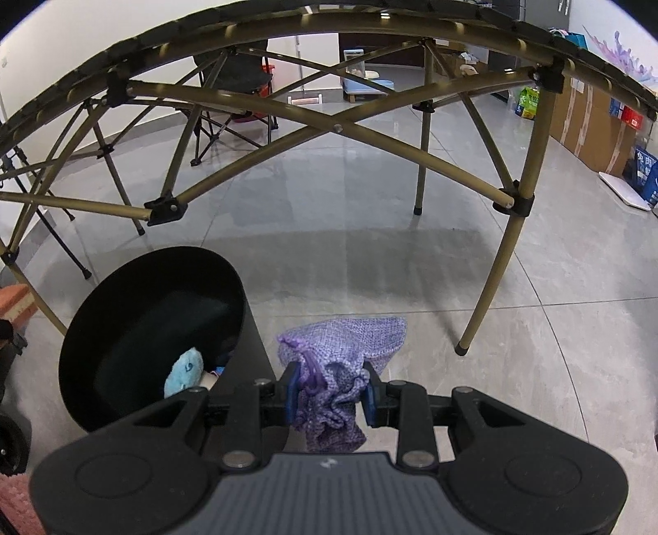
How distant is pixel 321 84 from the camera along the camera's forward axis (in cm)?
152.8

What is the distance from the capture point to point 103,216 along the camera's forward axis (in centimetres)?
93.6

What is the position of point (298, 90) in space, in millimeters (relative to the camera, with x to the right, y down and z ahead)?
(-195, -1242, 1524)

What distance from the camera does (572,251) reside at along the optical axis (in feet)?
2.262

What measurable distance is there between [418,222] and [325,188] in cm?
31.3

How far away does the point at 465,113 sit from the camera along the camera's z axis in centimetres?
154.4

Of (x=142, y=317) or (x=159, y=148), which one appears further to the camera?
(x=159, y=148)

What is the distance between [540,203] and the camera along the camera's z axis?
852 mm

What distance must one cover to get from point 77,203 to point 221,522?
0.396m

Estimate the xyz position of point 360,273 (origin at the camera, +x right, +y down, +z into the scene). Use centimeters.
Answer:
(6.3, -5.1, 65.5)

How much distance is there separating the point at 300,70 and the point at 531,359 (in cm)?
181.8

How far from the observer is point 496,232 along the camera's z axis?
2.424 ft

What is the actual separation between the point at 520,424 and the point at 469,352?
1.635 ft

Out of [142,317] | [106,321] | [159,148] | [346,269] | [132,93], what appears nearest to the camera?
[132,93]

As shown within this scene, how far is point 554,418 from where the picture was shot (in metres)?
0.410

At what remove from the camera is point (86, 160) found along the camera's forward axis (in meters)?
1.615

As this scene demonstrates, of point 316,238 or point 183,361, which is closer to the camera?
point 183,361

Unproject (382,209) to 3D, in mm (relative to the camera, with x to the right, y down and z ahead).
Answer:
(140, -243, 812)

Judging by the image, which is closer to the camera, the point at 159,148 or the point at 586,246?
the point at 586,246

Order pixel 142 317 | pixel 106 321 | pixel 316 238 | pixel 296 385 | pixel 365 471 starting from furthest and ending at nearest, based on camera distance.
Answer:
pixel 316 238
pixel 142 317
pixel 106 321
pixel 296 385
pixel 365 471

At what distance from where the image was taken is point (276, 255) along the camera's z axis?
0.705 metres

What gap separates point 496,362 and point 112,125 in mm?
2501

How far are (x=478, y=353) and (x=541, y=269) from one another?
1.123ft
